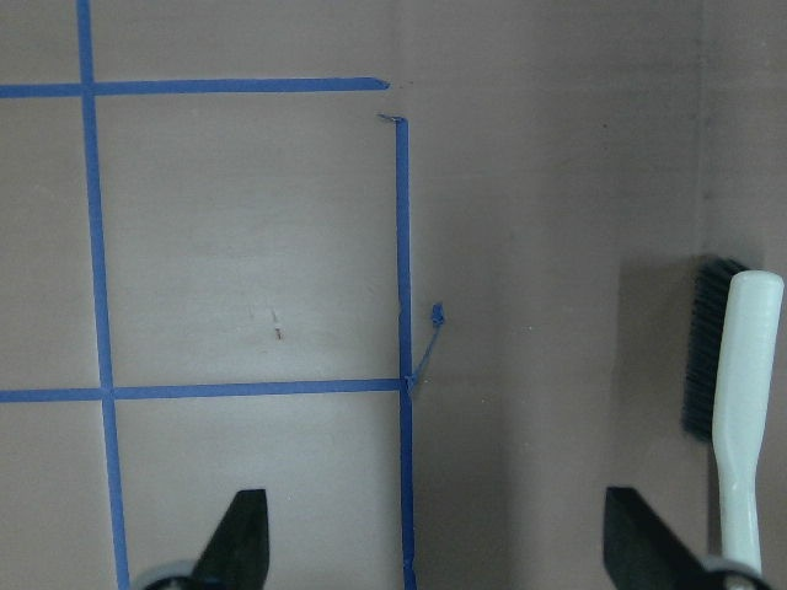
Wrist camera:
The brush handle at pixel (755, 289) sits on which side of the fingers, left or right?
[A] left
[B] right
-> B
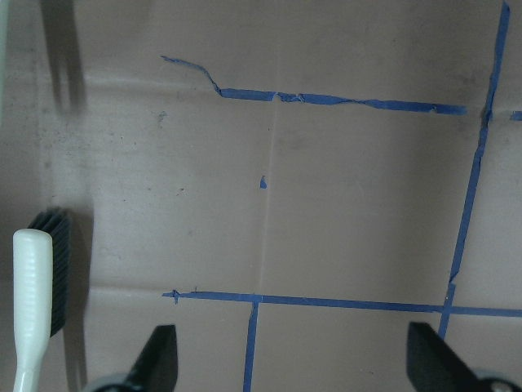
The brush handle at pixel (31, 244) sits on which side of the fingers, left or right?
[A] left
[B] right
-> A
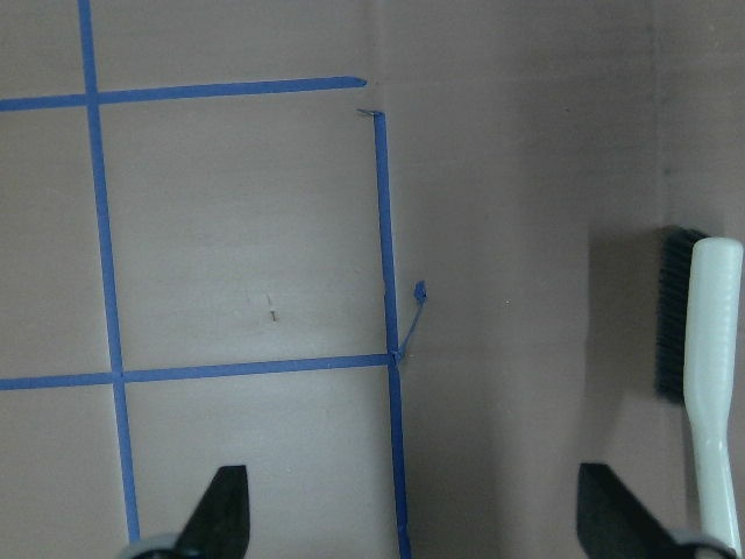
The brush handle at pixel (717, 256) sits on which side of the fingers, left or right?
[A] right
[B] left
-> A
